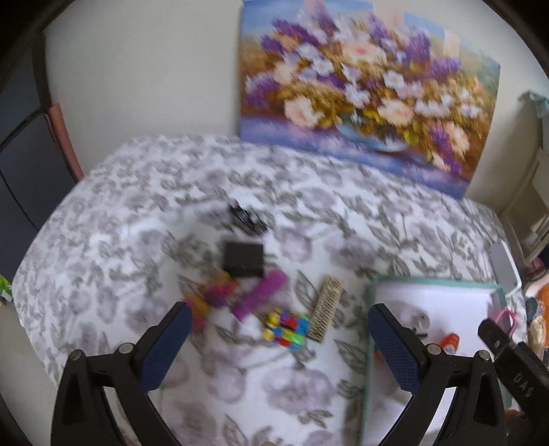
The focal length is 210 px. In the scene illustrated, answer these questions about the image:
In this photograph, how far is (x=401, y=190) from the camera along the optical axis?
0.38 m

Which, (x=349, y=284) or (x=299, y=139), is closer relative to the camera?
(x=349, y=284)

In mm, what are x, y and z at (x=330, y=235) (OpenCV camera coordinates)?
(77, -9, 303)

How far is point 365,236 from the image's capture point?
1.004ft

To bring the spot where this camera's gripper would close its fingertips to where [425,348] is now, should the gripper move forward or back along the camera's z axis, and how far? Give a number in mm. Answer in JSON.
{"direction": "back", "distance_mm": 67}

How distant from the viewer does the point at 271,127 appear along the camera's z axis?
440 mm

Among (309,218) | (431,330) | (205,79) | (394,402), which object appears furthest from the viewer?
(205,79)

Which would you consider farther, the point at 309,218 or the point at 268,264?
the point at 309,218

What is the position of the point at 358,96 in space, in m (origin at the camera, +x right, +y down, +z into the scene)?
(0.163, -0.295, 0.331)

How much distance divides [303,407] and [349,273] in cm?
17.8

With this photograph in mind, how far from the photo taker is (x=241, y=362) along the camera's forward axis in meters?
0.20

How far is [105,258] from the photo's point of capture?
0.894ft

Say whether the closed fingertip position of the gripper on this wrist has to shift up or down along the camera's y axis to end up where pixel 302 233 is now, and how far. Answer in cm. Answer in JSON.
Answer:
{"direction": "up", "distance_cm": 4.6}

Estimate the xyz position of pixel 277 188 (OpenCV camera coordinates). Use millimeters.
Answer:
(-1, -94, 367)

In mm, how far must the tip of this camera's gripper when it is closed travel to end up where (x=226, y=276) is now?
121

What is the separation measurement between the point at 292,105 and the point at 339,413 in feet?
1.75

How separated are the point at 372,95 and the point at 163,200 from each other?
1.521 feet

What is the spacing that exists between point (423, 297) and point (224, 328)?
0.27 metres

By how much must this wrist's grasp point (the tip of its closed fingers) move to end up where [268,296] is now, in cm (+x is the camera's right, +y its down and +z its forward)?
(-1.1, 3.0, 11.4)

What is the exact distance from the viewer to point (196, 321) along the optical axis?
0.20 metres

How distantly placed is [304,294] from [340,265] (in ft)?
0.22

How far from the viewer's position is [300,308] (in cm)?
24.1

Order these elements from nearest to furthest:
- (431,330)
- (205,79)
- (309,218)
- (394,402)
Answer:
1. (394,402)
2. (431,330)
3. (309,218)
4. (205,79)

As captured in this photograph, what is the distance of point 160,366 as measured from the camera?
0.07m

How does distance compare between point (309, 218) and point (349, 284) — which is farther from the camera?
point (309, 218)

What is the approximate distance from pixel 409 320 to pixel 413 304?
26mm

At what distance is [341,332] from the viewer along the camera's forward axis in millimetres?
221
